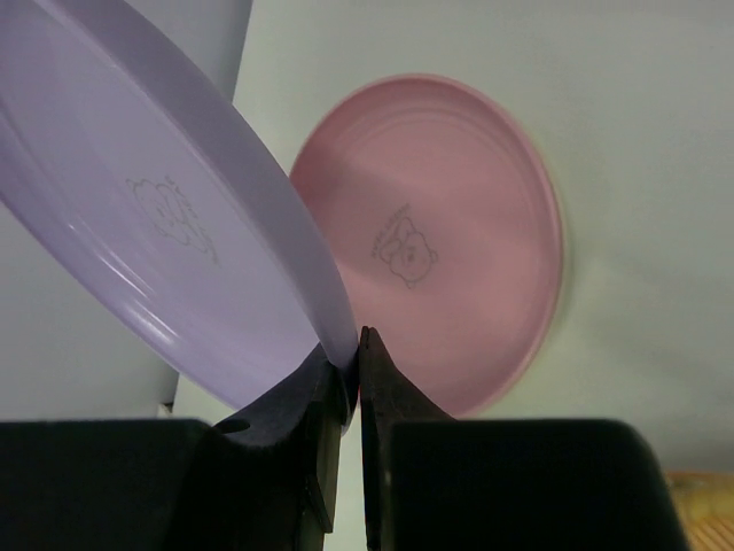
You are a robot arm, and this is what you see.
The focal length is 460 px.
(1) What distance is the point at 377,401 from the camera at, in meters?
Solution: Around 0.087 m.
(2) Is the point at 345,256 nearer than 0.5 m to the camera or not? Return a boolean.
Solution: True
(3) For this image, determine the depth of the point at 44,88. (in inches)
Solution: It's roughly 5.3 in from the lens.
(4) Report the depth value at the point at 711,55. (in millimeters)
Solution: Close to 181 mm.
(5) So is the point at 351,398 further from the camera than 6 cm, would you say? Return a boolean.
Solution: True
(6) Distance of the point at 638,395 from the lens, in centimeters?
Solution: Roughly 20.0 cm.
